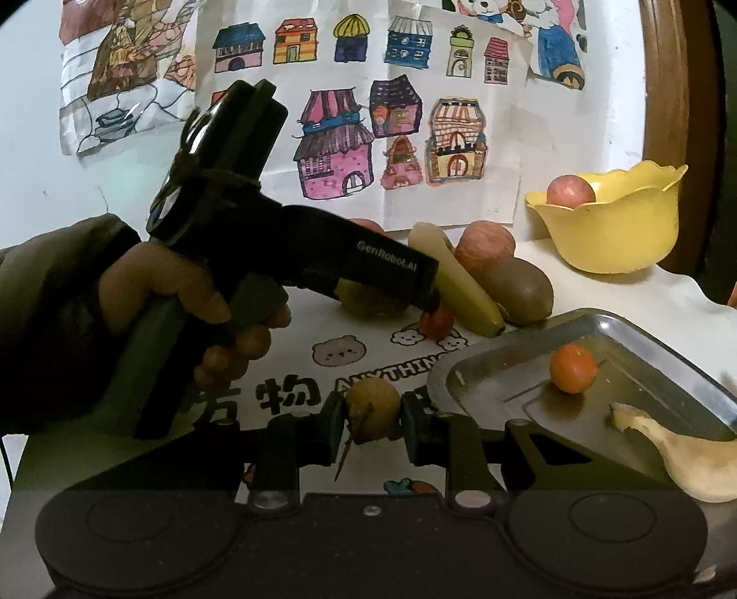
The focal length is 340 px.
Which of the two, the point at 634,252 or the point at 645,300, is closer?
the point at 634,252

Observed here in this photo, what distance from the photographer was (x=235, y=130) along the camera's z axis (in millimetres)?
123

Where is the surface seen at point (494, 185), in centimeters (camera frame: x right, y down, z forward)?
(14.9, -16.2, 38.0)

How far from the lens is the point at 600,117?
15.00 inches

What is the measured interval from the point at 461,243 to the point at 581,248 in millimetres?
144

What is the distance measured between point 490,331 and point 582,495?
0.674ft

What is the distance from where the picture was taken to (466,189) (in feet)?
1.215

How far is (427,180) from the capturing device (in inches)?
13.71

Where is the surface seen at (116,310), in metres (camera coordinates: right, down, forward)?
(-0.113, -0.003, 0.122)

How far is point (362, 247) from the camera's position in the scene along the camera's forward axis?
0.519ft

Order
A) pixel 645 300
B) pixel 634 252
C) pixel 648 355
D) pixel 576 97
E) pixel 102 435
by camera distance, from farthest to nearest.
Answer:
pixel 576 97, pixel 645 300, pixel 634 252, pixel 648 355, pixel 102 435

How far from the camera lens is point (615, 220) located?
0.847ft

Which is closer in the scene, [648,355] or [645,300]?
[648,355]

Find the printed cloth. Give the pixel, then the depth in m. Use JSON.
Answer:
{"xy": [323, 364], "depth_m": 0.233}

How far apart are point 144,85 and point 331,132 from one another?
19.0 cm

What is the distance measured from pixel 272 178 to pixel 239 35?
14.9 centimetres

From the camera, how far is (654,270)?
1.187ft

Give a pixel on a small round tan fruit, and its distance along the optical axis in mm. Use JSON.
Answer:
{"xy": [372, 408], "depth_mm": 118}

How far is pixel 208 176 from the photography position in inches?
4.70
